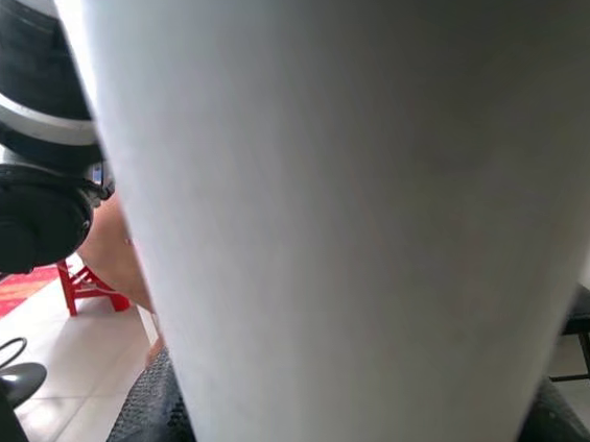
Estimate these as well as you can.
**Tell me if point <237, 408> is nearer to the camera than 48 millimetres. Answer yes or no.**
no

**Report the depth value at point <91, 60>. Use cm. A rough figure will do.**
5 centimetres

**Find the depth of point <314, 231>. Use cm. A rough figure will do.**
5 centimetres

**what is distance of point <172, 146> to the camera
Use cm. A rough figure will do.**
5 centimetres

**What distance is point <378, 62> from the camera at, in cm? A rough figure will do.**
4 centimetres

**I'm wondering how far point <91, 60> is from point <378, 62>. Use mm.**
35 millimetres

